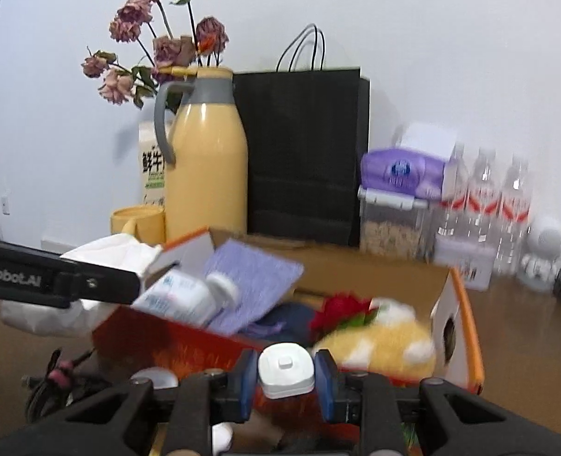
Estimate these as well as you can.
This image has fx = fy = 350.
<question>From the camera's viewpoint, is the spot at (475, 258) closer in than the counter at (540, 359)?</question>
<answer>No</answer>
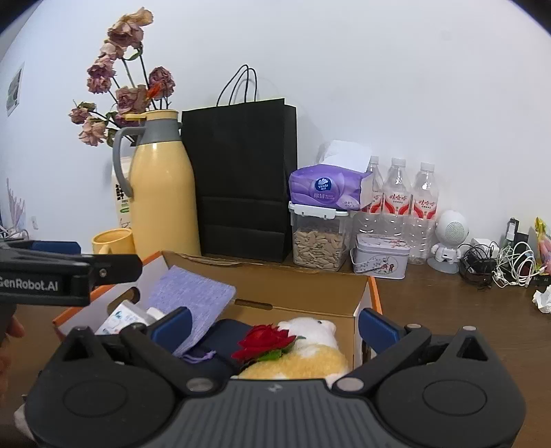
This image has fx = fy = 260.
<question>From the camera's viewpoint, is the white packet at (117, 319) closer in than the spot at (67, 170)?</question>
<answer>Yes</answer>
